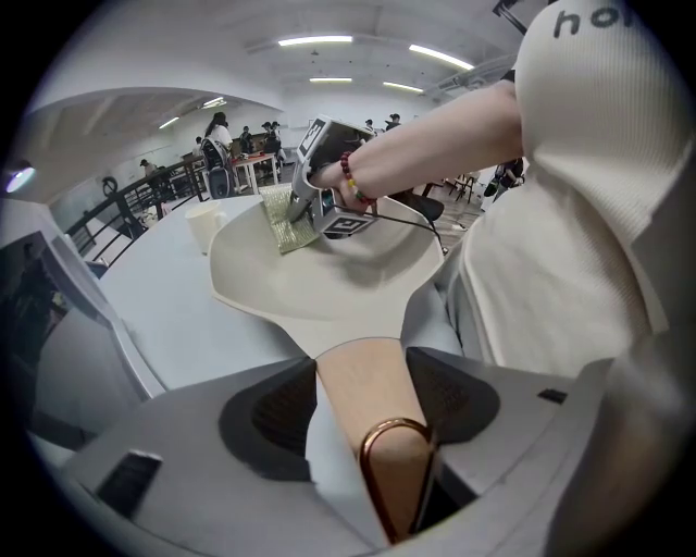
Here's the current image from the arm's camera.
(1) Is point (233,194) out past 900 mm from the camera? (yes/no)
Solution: yes
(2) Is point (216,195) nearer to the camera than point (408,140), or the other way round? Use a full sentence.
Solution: Checking point (408,140) against point (216,195), the one with less depth is point (408,140).
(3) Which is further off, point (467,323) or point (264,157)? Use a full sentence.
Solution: Comparing how far point (467,323) and point (264,157) are from the camera, the farther is point (264,157).
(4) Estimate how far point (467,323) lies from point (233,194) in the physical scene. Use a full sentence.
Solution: Taking depth into account, point (233,194) and point (467,323) are 2853 mm apart.
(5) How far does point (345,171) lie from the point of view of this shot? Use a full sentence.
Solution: The z-distance from the camera to point (345,171) is 165 mm.
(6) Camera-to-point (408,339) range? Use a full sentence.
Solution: Point (408,339) has a depth from the camera of 195 mm.
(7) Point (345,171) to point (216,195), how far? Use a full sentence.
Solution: The Euclidean distance from point (345,171) to point (216,195) measures 2601 mm.
